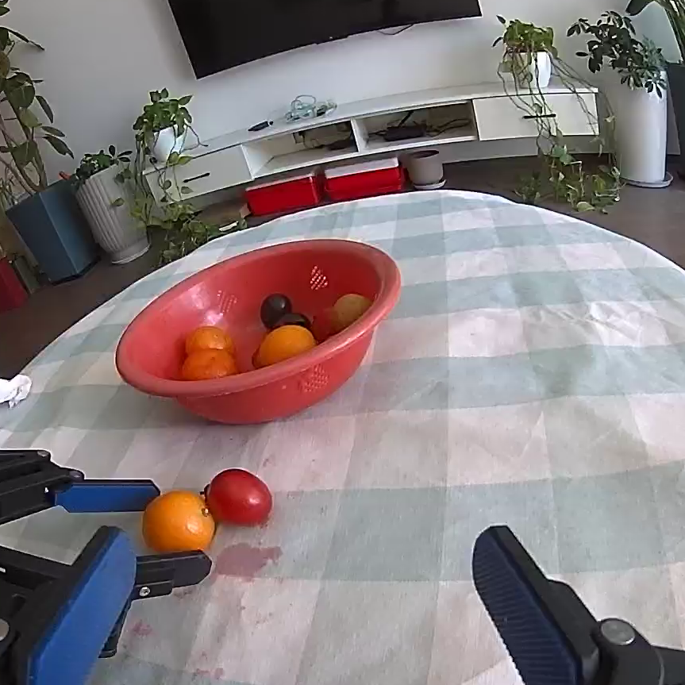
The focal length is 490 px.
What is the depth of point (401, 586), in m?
0.20
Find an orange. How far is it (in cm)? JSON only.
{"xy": [178, 521], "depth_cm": 22.7}
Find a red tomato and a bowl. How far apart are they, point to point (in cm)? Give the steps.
Red tomato: pixel (240, 499), depth ≈ 23.4 cm
Bowl: pixel (314, 273), depth ≈ 38.2 cm
Difference in the image plane ≈ 15.6 cm
Depth difference = 38.2 - 23.4 = 14.8 cm
Total distance = √(difference in the image plane² + depth difference²) = √(15.6² + 14.8²) = 21.5 cm
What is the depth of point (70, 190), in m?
2.26
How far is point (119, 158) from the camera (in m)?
2.13
